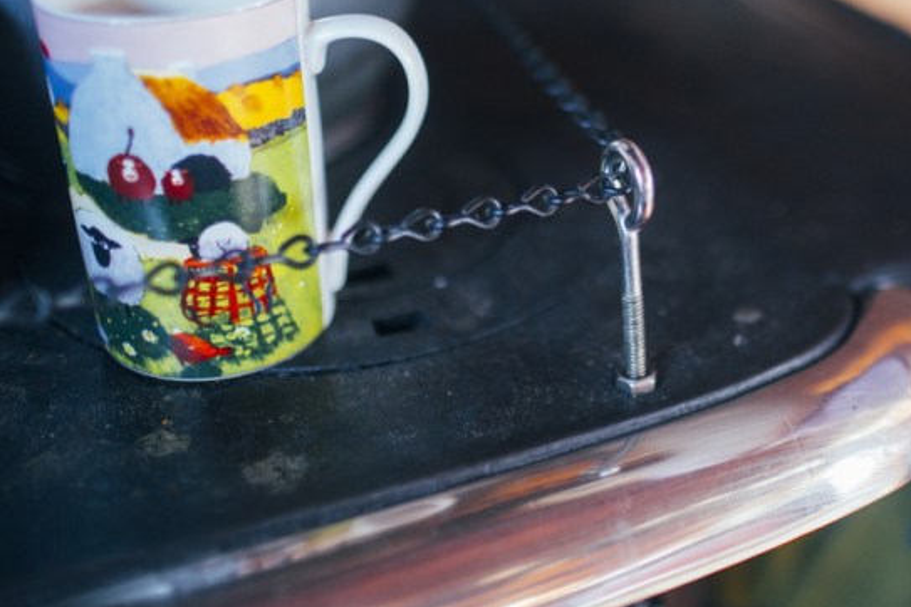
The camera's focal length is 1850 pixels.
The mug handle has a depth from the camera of 0.512 meters.
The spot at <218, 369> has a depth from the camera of 0.495 meters.
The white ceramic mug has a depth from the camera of 0.465 meters.
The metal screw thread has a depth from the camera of 0.494 meters.
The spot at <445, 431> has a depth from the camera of 0.486 meters.
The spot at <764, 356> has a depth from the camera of 0.521 meters.
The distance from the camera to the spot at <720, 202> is 0.614 meters.
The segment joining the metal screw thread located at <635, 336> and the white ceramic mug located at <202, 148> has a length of 0.124 meters.
